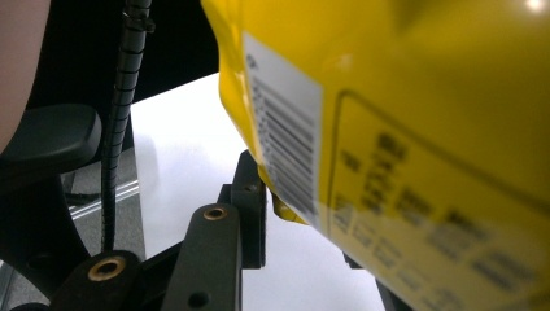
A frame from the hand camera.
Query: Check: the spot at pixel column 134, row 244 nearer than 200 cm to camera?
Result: Yes.
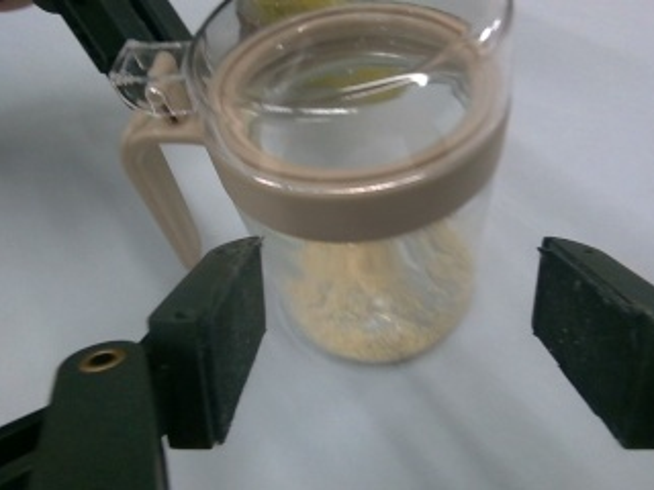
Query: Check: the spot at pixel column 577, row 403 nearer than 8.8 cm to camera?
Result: No.
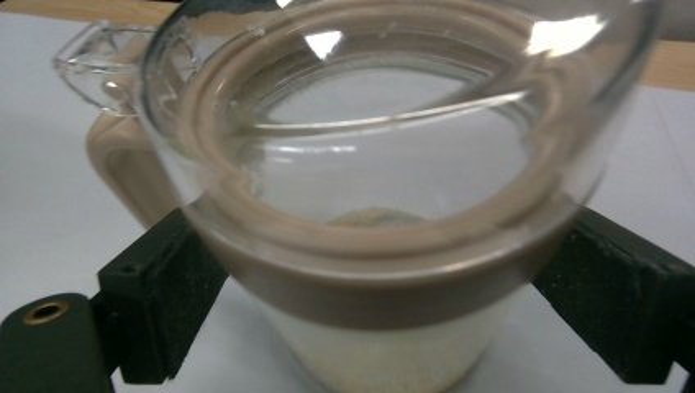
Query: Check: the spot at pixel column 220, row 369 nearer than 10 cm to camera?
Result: No.
